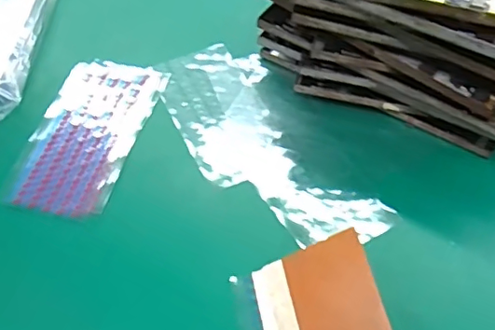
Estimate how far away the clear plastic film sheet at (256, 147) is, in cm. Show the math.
Endpoints: (198, 51), (365, 242)
Physical size: about 17.5 cm
Size in the image = sqrt((365 - 198)^2 + (242 - 51)^2) = 254 px
Focal length: about 530 px
Depth = focal length * physical size / size in the image = 530 * 17.5 / 254 = 36.5 cm
